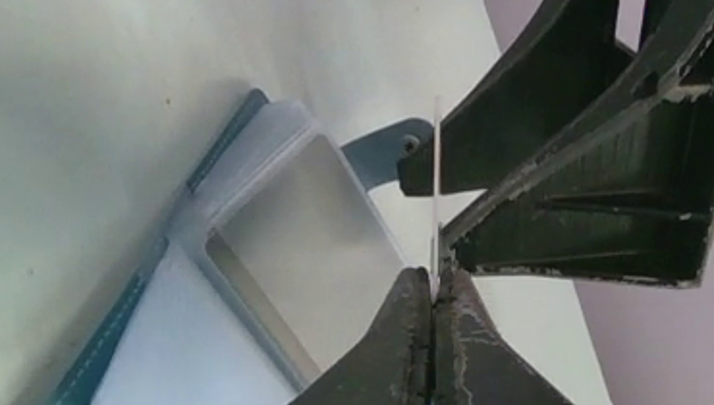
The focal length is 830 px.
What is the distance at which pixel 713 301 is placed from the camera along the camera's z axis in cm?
62.2

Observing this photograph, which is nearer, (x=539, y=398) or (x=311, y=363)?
(x=539, y=398)

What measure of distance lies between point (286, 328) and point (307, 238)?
2.8 cm

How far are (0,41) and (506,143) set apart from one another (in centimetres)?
16.0

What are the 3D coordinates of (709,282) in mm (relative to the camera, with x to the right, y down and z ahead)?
(274, 63, 620)

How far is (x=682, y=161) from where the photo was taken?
0.232 m

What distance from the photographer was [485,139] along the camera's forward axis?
288mm

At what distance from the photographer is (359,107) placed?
372mm

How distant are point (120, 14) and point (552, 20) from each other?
0.138 m

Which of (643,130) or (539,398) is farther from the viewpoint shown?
(643,130)

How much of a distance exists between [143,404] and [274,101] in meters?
0.126

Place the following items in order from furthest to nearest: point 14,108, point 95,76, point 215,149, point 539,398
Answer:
point 215,149 → point 95,76 → point 14,108 → point 539,398

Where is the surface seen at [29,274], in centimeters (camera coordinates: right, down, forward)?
(-7.4, 1.7, 19.9)

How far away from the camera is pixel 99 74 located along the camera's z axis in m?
0.236

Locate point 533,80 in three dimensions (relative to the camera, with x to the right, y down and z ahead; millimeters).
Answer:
(61, -42, 282)

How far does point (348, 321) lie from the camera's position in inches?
10.40

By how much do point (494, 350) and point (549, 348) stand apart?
0.424 meters

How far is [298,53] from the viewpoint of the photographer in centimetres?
33.8

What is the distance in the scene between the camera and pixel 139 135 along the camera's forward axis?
0.800ft

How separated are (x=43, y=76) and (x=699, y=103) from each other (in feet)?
0.573

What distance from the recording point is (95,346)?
0.658 ft

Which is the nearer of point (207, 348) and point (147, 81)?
point (207, 348)

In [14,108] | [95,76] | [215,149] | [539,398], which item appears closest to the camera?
[539,398]
